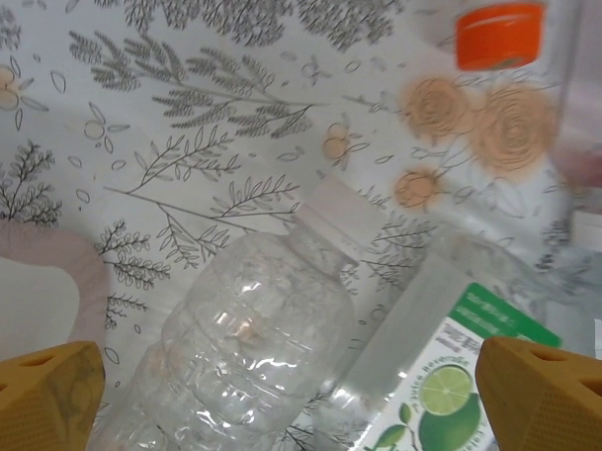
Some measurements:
[request] In the camera image, which side of the lime-labelled bottle at (444, 381), left or right, is the one farther from the gripper? Format: JSON
[reply] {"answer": "right"}
[request] If the items were numbered upward starting from the bottom of the picture, which of the lime-labelled bottle at (444, 381) or the orange-capped bottle at (498, 36) gets the smaller number? Format: JSON
[reply] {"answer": "the lime-labelled bottle"}
